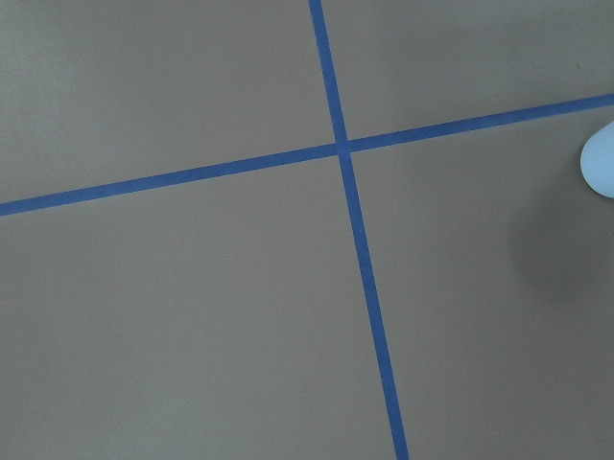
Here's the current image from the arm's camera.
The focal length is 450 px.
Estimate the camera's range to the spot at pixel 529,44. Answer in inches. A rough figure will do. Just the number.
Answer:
14
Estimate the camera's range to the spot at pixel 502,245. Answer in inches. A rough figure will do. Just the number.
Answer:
14
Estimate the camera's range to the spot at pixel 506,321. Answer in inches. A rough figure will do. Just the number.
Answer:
14
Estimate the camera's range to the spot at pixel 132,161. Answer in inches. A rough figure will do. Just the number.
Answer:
14
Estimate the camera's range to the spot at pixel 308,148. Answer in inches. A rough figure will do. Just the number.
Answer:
14
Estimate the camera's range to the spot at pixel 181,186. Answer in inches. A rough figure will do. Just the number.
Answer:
14
